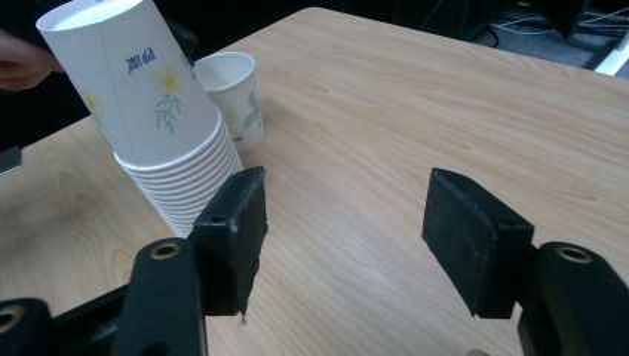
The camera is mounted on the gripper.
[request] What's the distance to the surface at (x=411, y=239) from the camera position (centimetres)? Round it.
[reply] About 24 cm from the camera.
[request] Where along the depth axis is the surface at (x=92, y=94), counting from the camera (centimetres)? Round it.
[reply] Roughly 16 cm from the viewpoint.
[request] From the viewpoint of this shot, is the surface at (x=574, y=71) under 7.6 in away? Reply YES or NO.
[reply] NO
